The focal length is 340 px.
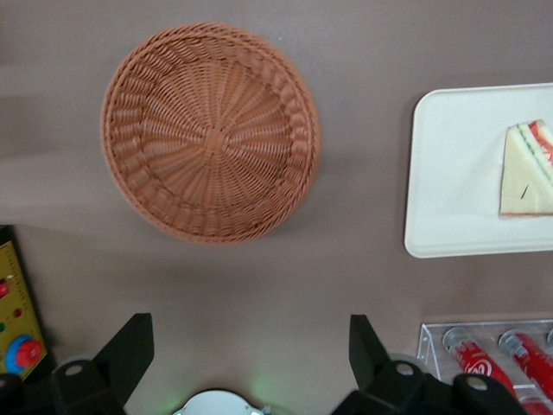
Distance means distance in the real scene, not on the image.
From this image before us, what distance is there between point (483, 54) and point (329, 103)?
221 millimetres

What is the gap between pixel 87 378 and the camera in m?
0.100

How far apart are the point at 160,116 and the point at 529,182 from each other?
1.745ft

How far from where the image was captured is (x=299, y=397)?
2.223ft

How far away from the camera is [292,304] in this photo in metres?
0.601

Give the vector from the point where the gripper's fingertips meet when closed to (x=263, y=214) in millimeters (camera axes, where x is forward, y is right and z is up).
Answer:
(335, -10, 48)

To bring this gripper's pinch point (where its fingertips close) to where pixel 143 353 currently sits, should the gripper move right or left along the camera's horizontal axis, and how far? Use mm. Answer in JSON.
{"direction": "left", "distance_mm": 44}

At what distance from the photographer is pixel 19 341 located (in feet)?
1.792

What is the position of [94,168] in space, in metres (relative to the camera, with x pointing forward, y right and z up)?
(0.512, -0.283, 0.067)

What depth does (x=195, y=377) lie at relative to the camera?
657 mm

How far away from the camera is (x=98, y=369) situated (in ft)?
0.358

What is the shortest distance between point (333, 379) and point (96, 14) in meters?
0.725

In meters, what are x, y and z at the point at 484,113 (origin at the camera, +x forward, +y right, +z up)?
(0.490, 0.302, 0.145)

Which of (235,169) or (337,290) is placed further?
(337,290)

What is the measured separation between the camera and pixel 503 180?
0.524 metres

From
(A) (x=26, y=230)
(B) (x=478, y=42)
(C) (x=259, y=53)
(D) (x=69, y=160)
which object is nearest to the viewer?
(C) (x=259, y=53)

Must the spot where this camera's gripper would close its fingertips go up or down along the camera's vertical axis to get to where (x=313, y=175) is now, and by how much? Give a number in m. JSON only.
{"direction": "up", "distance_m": 0.102}

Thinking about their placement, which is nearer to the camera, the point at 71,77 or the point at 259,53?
the point at 259,53

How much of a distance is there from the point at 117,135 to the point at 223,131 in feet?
0.470

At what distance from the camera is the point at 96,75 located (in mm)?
468

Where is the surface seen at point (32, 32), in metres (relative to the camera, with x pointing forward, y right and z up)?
(0.449, -0.331, 0.241)

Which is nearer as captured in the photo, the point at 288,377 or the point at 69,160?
the point at 69,160

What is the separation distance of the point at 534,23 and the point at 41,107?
69.6 cm

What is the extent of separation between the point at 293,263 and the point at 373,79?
31.2cm

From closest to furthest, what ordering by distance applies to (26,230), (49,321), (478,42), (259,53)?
(259,53)
(478,42)
(26,230)
(49,321)

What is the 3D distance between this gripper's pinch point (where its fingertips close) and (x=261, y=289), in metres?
0.435

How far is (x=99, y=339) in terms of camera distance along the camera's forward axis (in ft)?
2.047
